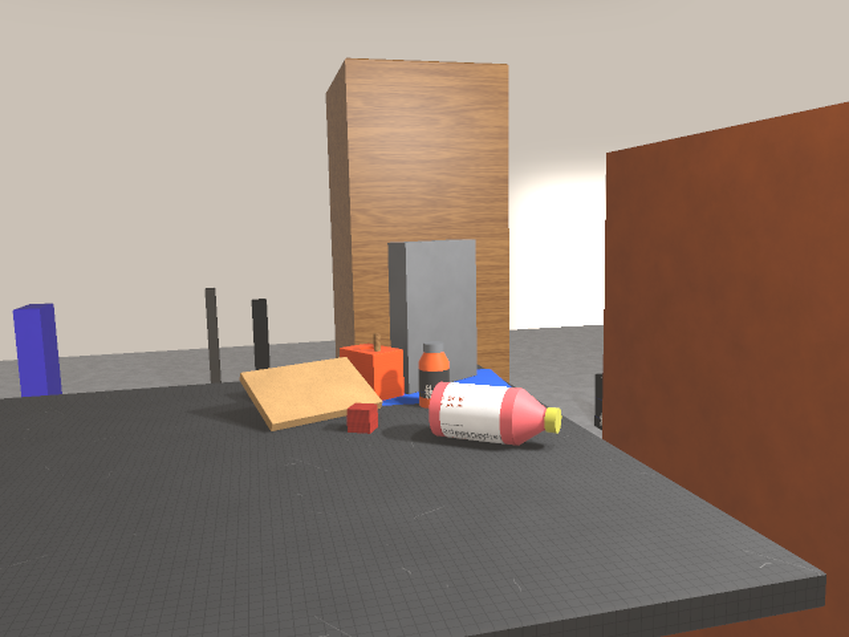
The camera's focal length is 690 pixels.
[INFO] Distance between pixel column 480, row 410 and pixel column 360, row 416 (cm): 17.0
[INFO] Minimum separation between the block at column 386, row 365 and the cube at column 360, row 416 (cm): 12.0
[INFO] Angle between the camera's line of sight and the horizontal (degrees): 8
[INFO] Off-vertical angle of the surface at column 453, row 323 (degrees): 0
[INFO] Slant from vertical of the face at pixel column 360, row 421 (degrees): 0
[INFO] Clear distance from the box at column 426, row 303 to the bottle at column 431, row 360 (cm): 5.2
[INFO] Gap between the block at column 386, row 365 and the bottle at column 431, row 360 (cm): 5.3
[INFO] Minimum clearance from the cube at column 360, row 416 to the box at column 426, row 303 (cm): 17.5
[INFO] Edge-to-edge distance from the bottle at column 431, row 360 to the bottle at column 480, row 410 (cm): 9.6
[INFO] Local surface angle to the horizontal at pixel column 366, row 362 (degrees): 90
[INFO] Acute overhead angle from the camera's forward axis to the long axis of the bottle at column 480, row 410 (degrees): 65
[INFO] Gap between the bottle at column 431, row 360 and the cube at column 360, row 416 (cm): 11.0
